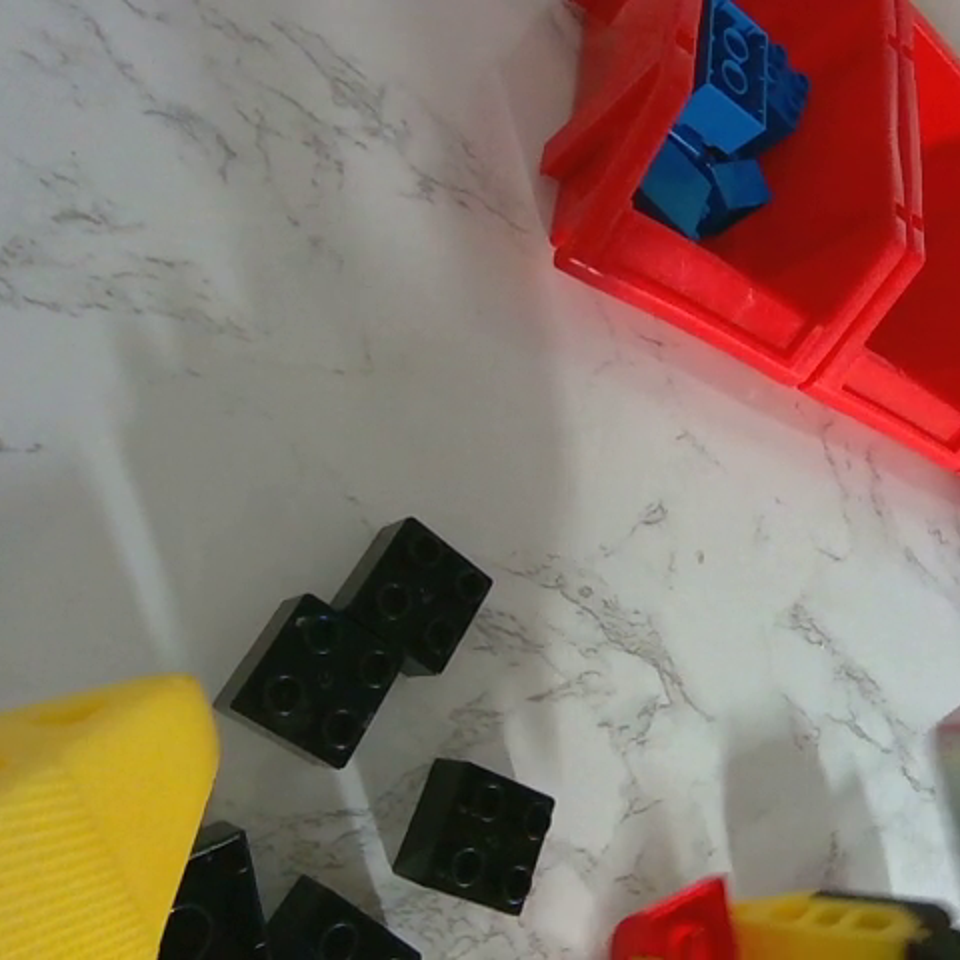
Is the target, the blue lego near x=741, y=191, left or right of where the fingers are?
Easy: right.

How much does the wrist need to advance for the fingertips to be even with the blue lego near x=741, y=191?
0.262 meters in the pointing direction.

